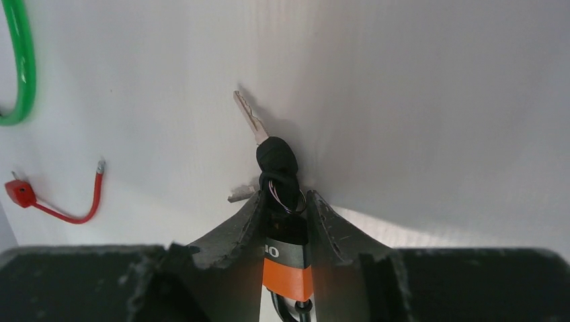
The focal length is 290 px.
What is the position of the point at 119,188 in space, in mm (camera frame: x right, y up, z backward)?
(-152, -25, -262)

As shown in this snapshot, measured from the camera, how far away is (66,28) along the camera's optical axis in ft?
0.733

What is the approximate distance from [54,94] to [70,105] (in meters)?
0.029

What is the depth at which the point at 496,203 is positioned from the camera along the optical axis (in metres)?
0.108

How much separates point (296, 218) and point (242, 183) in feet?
0.160

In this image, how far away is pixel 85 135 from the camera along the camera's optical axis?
0.868 feet

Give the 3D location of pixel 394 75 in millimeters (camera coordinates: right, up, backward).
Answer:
(42, 34, -113)

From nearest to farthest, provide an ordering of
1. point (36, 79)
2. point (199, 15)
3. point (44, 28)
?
point (199, 15)
point (44, 28)
point (36, 79)

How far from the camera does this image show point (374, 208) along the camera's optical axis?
0.444 ft

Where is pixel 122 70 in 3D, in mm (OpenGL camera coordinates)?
(-117, 65, -203)

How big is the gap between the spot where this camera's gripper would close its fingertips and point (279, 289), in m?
0.051

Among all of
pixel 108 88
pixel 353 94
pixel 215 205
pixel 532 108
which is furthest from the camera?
pixel 108 88

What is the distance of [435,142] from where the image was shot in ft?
0.369

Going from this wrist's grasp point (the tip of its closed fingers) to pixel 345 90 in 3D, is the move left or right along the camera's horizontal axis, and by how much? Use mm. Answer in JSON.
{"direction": "right", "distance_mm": 26}

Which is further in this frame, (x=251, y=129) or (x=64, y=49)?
(x=64, y=49)

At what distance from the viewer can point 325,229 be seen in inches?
3.63

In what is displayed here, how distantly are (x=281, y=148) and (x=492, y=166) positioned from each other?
87 millimetres

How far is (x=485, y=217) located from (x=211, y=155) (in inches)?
5.76

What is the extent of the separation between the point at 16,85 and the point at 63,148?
91mm

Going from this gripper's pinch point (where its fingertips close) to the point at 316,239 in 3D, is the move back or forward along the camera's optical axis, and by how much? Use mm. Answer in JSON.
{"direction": "back", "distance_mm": 50}

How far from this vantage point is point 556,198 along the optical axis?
98mm

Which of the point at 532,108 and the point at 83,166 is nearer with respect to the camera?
the point at 532,108

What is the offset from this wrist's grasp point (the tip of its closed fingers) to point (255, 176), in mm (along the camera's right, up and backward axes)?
(-18, 9, -19)

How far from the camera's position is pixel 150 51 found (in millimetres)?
181

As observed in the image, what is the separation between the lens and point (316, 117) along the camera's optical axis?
13.6 cm

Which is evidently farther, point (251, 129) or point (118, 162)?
point (118, 162)

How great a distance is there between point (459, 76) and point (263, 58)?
85mm
